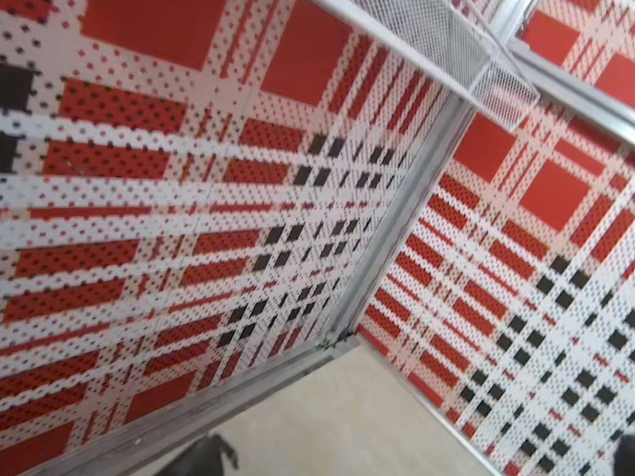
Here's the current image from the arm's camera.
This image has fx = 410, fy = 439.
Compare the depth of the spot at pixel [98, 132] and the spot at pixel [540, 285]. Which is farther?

The spot at pixel [540, 285] is the more distant one.

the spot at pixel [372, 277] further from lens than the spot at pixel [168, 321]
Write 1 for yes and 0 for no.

1

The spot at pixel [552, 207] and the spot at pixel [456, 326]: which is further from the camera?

the spot at pixel [456, 326]

